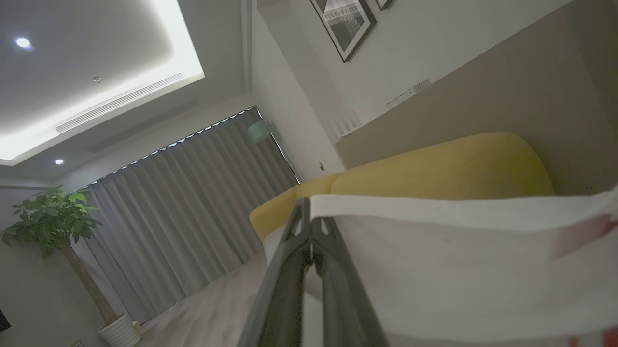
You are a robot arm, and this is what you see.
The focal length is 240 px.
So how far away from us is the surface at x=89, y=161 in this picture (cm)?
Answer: That's 321 cm.
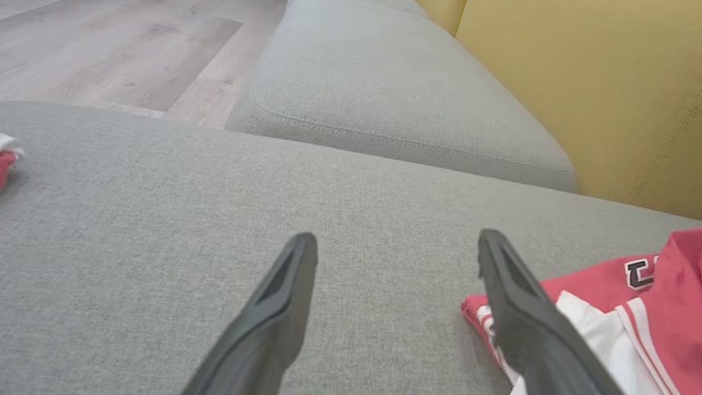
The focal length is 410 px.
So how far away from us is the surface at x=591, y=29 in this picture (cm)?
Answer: That's 74 cm.
